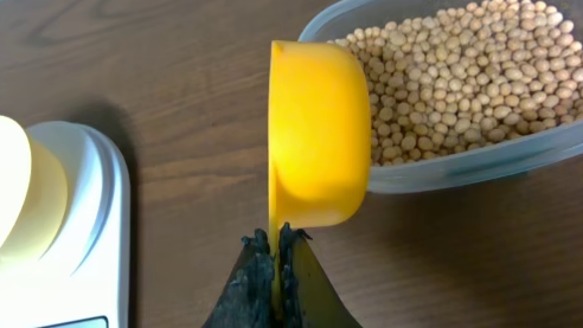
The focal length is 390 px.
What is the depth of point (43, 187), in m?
0.249
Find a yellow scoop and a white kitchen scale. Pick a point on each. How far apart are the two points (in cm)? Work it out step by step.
Yellow scoop: pixel (320, 132), depth ≈ 10.7 cm
White kitchen scale: pixel (51, 304), depth ≈ 26.3 cm
Gap in the image plane ≈ 20.2 cm
Depth gap = 26.3 - 10.7 = 15.6 cm
Straight-line distance = √(gap in the image plane² + depth gap²) = √(20.2² + 15.6²) = 25.5 cm
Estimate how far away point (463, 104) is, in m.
0.201
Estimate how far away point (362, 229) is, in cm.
24.0
